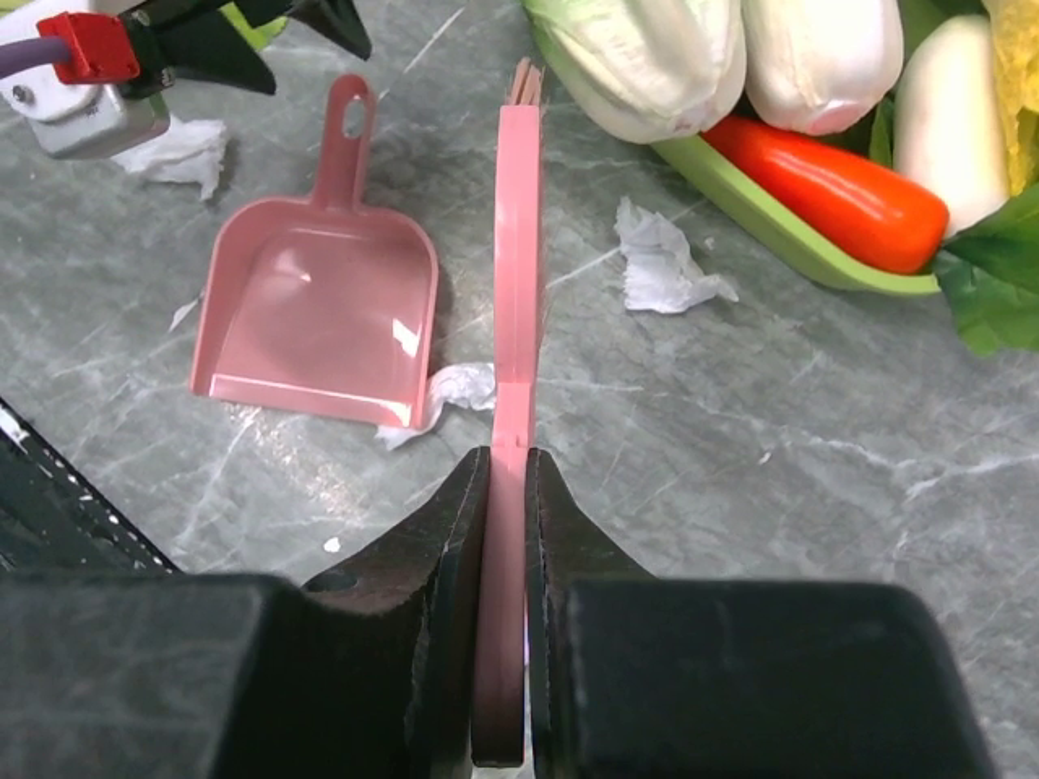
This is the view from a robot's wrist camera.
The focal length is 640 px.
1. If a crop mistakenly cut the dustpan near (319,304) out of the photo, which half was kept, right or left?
Right.
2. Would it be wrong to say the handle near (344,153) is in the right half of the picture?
Yes.
